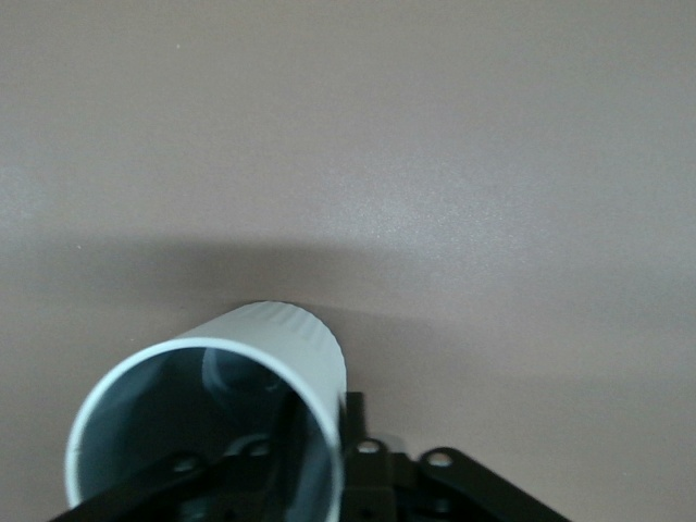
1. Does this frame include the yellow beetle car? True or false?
False.
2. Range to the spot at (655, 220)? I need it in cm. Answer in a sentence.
In camera coordinates, the spot at (655, 220) has a depth of 21.2 centimeters.
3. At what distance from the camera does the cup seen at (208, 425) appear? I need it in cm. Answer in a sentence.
Judging by eye, the cup seen at (208, 425) is 20.1 centimeters from the camera.
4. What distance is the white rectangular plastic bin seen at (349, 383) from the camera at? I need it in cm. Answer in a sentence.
I can't see the white rectangular plastic bin here.
